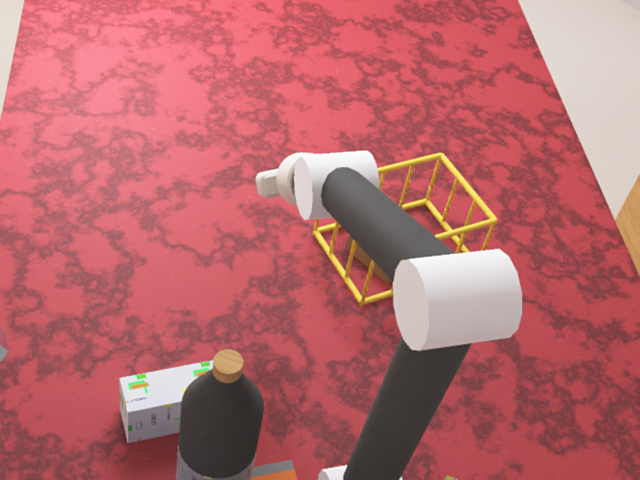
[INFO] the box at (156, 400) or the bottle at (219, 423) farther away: box
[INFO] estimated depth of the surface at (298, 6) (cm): 196
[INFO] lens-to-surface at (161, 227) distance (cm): 147
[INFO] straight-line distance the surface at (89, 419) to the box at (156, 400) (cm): 11
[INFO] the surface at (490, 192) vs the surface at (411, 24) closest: surface at (490, 192)
